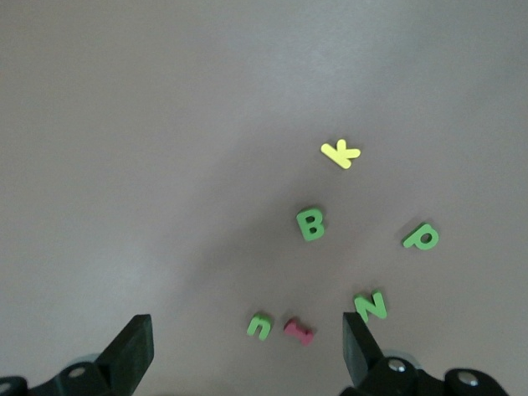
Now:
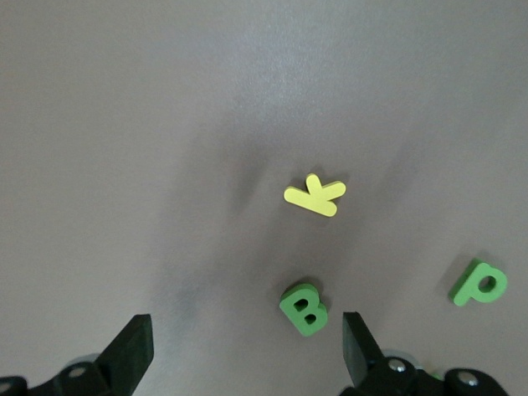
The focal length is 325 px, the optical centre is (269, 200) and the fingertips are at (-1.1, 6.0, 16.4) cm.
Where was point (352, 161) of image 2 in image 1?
[369, 138]
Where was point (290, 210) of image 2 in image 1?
[321, 158]
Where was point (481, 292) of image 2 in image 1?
[421, 242]
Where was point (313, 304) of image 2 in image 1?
[317, 221]
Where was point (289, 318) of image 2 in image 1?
[300, 227]
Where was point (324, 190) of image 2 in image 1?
[346, 151]
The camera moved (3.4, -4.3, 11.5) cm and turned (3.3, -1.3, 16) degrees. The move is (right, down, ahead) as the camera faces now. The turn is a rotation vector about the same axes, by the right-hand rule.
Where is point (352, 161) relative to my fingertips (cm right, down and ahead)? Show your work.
Same point in image 1: (369, 138)
Lens distortion: small
Corrected for the turn = (369, 138) rotated by (-3.3, 1.3, -16) degrees = (357, 131)
Parallax in y = 131 − 161 = -30 px
Pixels from centre = 131 − 200 = -69 px
Depth = (focal length × move down − pixels from centre × move ahead) / parallax = (325 × (-4.3) − (-69) × 11.5) / (-30) = (-1397.5 − (-793.5)) / (-30) = -604 / (-30) = 20.1 cm
Right of the camera = (x − centre x) × depth / focal length = (352 − 269) × 20.1 / 325 = 5.1 cm
Down from the camera = (y − centre y) × depth / focal length = (161 − 200) × 20.1 / 325 = -2.4 cm
From the fingertips = (right, down, depth) − fingertips = (5.1, -2.4, 20.1) − (-1.1, 6.0, 16.4) = (6.2, -8.4, 3.7) cm
Would closing now pinch that exact spot? no
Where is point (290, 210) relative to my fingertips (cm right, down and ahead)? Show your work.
Same point in image 1: (321, 158)
Lens distortion: small
Corrected for the turn = (321, 158) rotated by (-3.3, 1.3, -16) degrees = (317, 163)
Parallax in y = 163 − 210 = -47 px
Pixels from centre = 163 − 200 = -37 px
Depth = (focal length × move down − pixels from centre × move ahead) / parallax = (325 × (-4.3) − (-37) × 11.5) / (-47) = (-1397.5 − (-425.5)) / (-47) = -972 / (-47) = 20.7 cm
Right of the camera = (x − centre x) × depth / focal length = (290 − 269) × 20.7 / 325 = 1.3 cm
Down from the camera = (y − centre y) × depth / focal length = (210 − 200) × 20.7 / 325 = 0.6 cm
From the fingertips = (right, down, depth) − fingertips = (1.3, 0.6, 20.7) − (-1.1, 6.0, 16.4) = (2.4, -5.4, 4.3) cm
Would closing now pinch that exact spot? no
